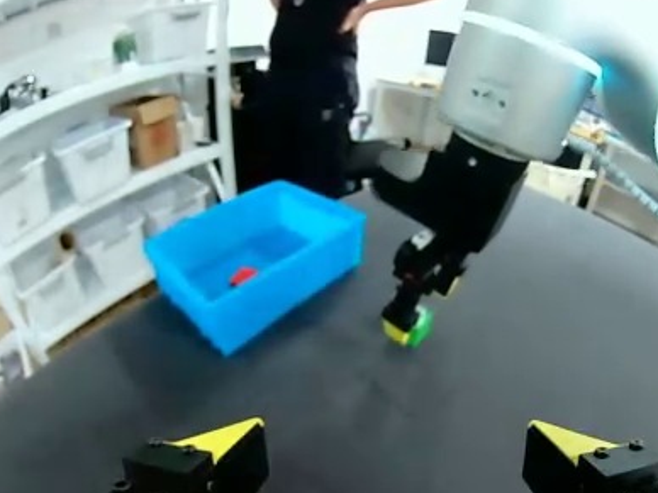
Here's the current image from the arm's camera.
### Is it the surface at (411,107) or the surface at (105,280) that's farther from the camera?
surface at (411,107)

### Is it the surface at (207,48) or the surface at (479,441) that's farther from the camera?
surface at (207,48)

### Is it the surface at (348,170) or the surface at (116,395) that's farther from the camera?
surface at (348,170)

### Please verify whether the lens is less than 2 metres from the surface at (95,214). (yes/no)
Yes.

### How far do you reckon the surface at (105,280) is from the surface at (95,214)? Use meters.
0.29

